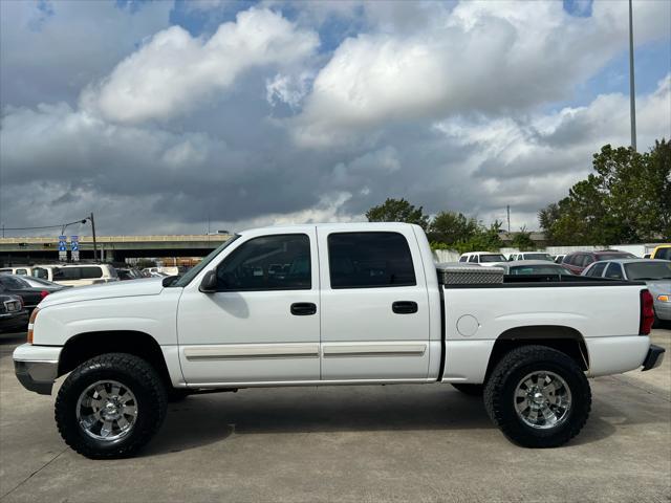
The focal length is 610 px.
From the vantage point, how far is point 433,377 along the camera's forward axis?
5.29m

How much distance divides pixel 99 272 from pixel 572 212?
37.4 m

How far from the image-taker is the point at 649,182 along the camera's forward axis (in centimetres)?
3825

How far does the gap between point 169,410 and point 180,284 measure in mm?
2034

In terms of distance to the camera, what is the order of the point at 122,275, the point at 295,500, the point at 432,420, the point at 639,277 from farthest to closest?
the point at 122,275
the point at 639,277
the point at 432,420
the point at 295,500

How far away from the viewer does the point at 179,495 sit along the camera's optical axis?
4324 mm

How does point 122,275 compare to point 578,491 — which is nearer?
point 578,491

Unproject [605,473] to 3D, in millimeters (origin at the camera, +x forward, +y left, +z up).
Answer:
(4645, -2054, -1687)

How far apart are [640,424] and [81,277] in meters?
18.7

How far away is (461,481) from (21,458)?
145 inches

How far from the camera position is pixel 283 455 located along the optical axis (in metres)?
5.11

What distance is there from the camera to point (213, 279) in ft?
16.6

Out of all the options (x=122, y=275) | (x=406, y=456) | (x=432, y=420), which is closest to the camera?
(x=406, y=456)

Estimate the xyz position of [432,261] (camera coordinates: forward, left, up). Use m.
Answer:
(5.41, -0.86, -0.09)

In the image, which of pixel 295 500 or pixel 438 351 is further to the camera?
pixel 438 351

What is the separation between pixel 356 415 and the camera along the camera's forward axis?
249 inches

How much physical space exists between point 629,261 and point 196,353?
1159 centimetres

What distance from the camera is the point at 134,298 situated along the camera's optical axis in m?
5.16

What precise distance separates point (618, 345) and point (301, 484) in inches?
117

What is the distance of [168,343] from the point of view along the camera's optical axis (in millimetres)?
5133

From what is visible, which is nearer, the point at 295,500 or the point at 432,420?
the point at 295,500

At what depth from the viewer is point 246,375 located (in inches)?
204

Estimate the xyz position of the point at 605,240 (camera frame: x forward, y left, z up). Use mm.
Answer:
(42781, -18917, 771)
